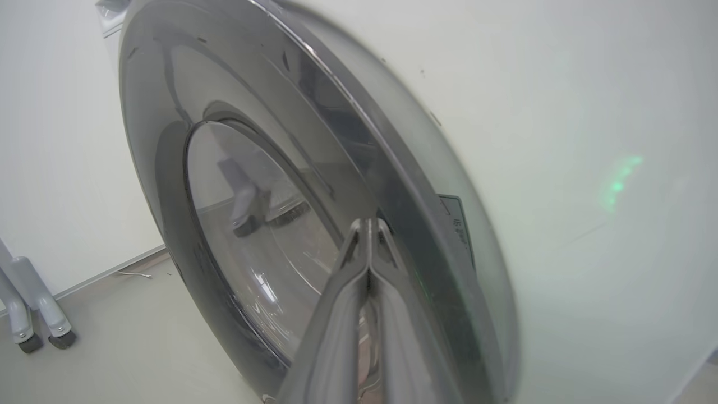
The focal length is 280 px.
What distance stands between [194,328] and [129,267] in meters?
0.57

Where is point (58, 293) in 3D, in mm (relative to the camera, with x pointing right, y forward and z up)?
(-1064, 914, -251)

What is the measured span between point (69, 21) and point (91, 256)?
0.76 meters

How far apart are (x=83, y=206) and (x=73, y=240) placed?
0.411ft

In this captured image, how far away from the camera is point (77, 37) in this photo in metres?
0.75

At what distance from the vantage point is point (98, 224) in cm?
94.9

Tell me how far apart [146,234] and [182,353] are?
58.9 cm

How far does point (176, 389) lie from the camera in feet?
2.08

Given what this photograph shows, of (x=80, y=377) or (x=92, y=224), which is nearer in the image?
(x=80, y=377)

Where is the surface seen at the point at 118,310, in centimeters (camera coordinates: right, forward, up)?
(-81.8, 90.1, -29.6)

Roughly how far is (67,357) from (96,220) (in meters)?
0.46

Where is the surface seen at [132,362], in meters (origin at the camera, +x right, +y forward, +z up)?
(-0.606, 0.708, -0.374)

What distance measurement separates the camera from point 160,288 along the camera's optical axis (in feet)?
3.26

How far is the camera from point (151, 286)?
1.00 metres

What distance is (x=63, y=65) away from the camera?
29.78 inches

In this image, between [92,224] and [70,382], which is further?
[92,224]

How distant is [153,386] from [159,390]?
2.0 cm

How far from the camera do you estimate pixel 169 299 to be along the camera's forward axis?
0.93m

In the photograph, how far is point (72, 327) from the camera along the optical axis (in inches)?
32.97

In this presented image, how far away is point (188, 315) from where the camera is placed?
2.798ft

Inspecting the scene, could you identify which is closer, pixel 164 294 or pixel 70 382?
pixel 70 382
